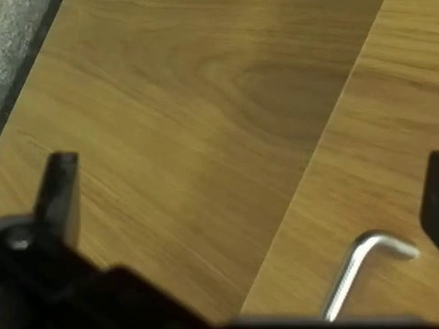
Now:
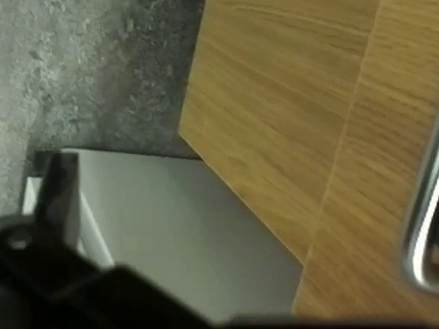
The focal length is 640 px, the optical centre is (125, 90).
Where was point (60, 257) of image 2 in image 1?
on the gripper
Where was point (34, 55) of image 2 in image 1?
out of view
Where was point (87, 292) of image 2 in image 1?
on the gripper
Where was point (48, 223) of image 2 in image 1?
on the gripper
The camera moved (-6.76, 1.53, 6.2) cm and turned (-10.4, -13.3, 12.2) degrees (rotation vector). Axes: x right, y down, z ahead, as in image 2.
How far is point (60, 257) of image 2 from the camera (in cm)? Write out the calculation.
Same point in image 1: it moves with the camera, so can't triangulate
Estimated depth ≈ 10.9 cm
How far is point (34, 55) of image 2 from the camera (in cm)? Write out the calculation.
Same point in image 1: out of view, so can't triangulate
Estimated depth ≈ 91.6 cm
